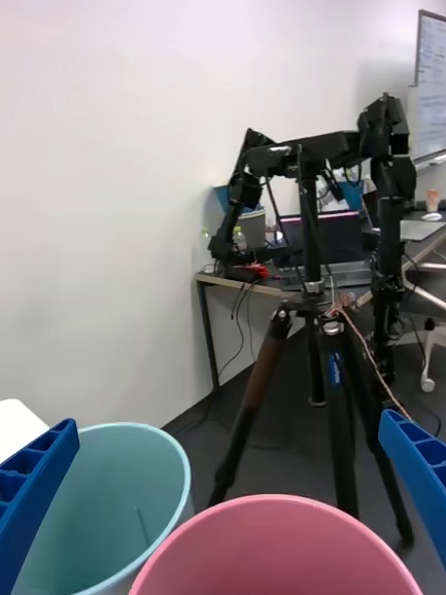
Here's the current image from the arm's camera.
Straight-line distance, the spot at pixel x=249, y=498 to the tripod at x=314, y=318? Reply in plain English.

Straight line: 0.49 meters.

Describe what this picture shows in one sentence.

A gripper's blue fingers frame a light blue and a pink round container, with a black tripod holding jointed black arms and a desk with a laptop behind them against a white wall.

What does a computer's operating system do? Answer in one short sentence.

It manages the computer's hardware and lets other programs run.

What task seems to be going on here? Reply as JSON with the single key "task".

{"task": "handling or sorting into open round containers with a gripper"}

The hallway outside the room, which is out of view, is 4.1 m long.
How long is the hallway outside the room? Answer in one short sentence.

The hallway outside the room is 4.1 m long.

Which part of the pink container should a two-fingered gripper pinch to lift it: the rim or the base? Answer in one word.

Rim

